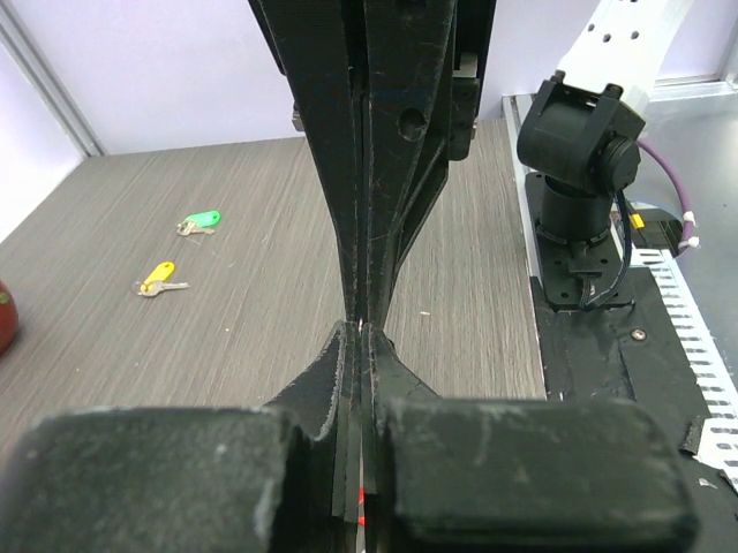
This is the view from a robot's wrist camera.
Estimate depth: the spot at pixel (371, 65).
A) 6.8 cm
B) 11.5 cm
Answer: B) 11.5 cm
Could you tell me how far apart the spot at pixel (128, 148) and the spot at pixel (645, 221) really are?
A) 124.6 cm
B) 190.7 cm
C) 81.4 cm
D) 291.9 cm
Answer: C) 81.4 cm
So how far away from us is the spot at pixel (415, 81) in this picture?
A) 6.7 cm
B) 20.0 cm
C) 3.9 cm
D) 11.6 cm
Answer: D) 11.6 cm
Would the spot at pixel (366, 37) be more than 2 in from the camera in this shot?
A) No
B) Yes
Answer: B) Yes
